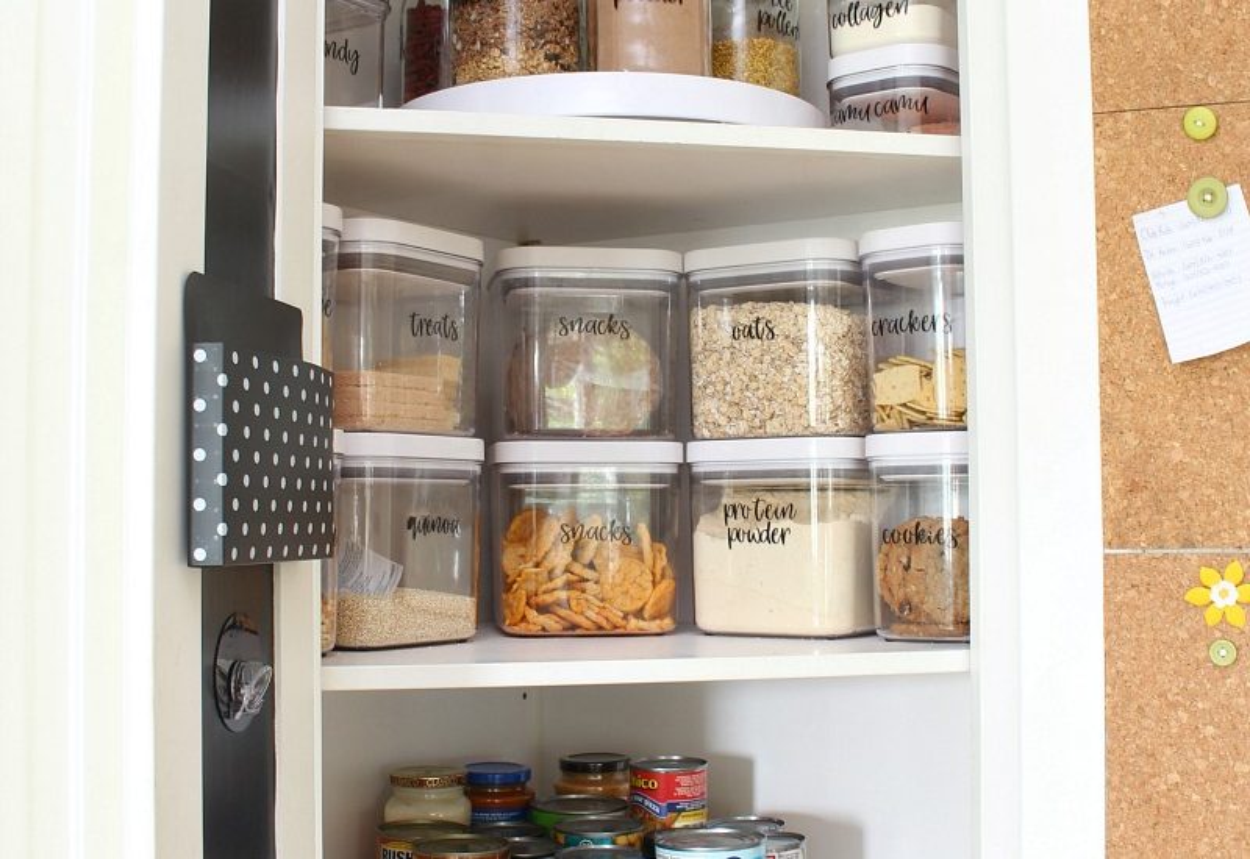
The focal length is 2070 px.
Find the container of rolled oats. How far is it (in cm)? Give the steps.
Location: (778, 341)
Opposite edges: (775, 242), (782, 434)
Size in pixels = √((782 - 775)² + (434 - 242)²) = 192 px
True size ≈ 16.2 cm
Depth = focal length × true size / size in pixels = 2070 × 16.2 / 192 = 174.7 cm
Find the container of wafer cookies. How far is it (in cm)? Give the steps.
Location: (405, 328)
Opposite edges: (403, 222), (407, 431)
Size in pixels = √((407 - 403)² + (431 - 222)²) = 209 px
True size ≈ 17.1 cm
Depth = focal length × true size / size in pixels = 2070 × 17.1 / 209 = 169.4 cm
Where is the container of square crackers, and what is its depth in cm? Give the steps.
Location: (917, 327)
Opposite edges: (913, 227), (921, 428)
Size in pixels = √((921 - 913)² + (428 - 227)²) = 201 px
True size ≈ 16.7 cm
Depth = focal length × true size / size in pixels = 2070 × 16.7 / 201 = 172.0 cm
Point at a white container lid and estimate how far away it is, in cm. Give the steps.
Location: (586, 453)
Opposite edges: (491, 453), (680, 453)
Size in pixels = 680 - 491 = 189 px
True size ≈ 16.0 cm
Depth = focal length × true size / size in pixels = 2070 × 16.0 / 189 = 175.2 cm
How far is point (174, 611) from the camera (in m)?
1.260
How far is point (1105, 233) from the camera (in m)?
1.596
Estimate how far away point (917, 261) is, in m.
1.718
